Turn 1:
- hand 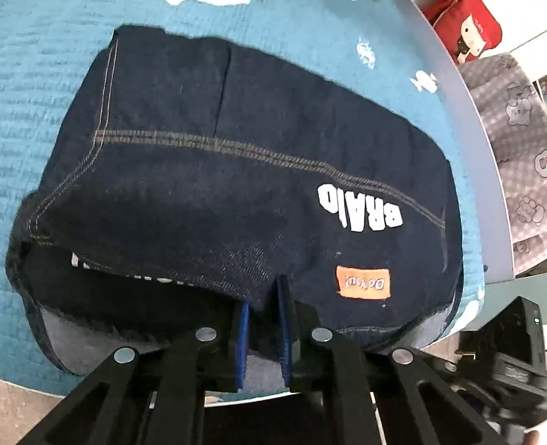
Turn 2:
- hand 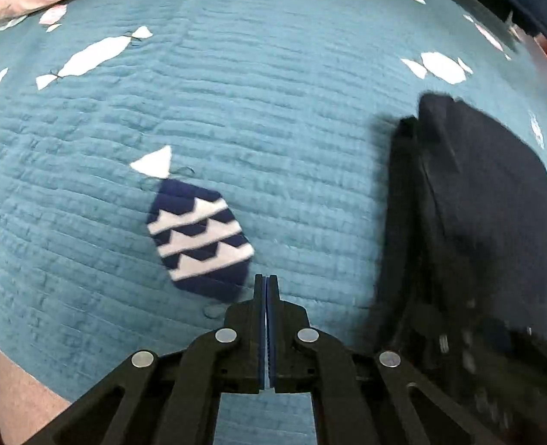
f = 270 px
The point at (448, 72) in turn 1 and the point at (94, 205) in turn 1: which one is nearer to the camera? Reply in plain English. Looks like the point at (94, 205) in turn 1.
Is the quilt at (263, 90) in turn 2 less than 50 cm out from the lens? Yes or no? Yes.
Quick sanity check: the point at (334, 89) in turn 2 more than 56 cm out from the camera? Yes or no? No.
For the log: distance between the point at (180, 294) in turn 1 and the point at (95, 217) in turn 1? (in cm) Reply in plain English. They're about 7 cm apart.
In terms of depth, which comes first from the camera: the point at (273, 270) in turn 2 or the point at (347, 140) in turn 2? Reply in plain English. That would be the point at (273, 270) in turn 2.
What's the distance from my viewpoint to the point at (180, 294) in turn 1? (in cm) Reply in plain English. 15 cm from the camera.
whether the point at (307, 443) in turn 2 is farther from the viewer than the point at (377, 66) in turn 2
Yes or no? No.
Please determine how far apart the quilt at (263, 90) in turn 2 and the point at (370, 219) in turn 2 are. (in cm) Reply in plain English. roughly 16 cm
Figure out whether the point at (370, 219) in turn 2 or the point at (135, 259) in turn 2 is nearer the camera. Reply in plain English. The point at (135, 259) in turn 2 is in front.
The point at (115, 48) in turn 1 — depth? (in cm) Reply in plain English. The depth is 15 cm.
